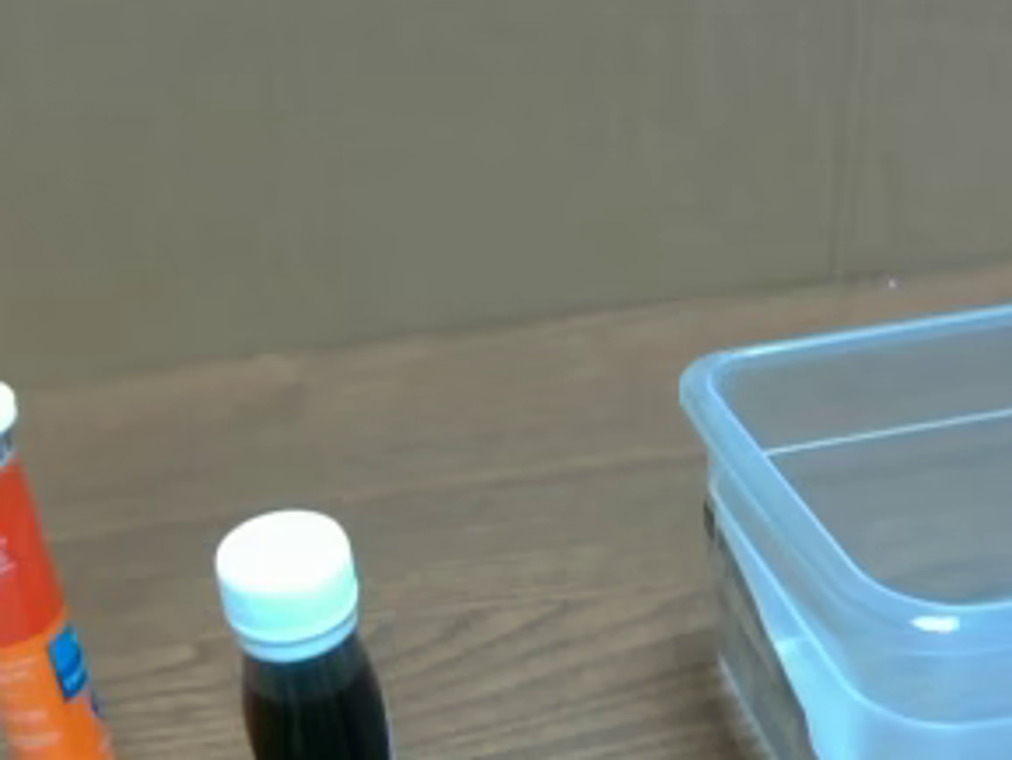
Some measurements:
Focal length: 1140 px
Input: Imagine arms parked at each side of the frame. Which arm, right or left, would need to stretch more to reach the white cap located at <285, 555>?
Output: Right.
Input: If one arm comes in from the left edge of the photo and another from the right, which arm is nearer to the white cap located at <285, 555>, right or left?
Output: Left.
